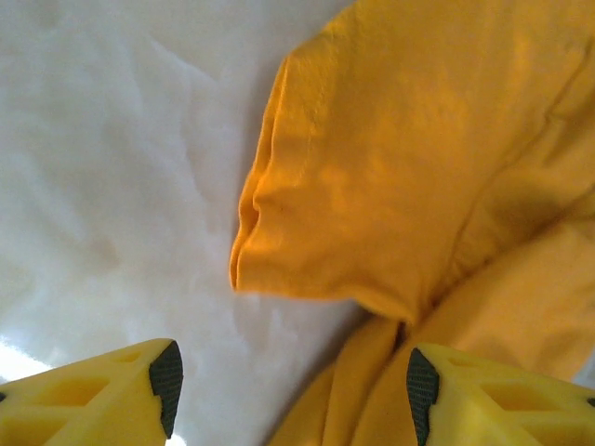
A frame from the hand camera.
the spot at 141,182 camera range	12 cm
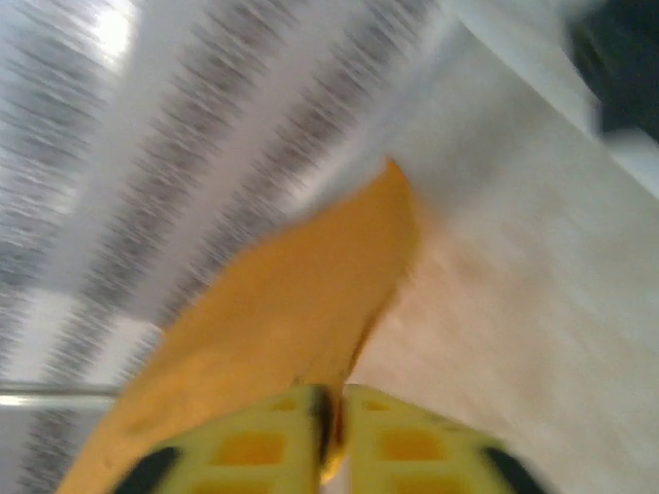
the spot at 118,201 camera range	53 cm
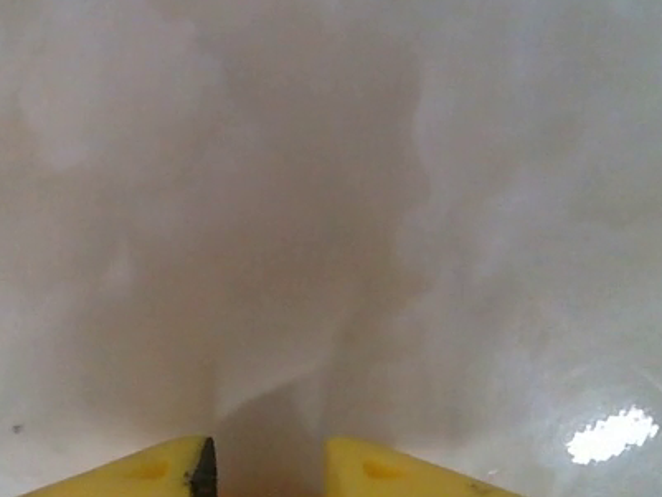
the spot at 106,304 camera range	9 cm
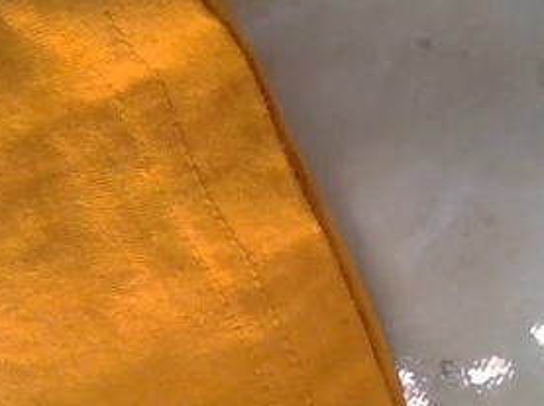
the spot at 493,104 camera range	13 cm
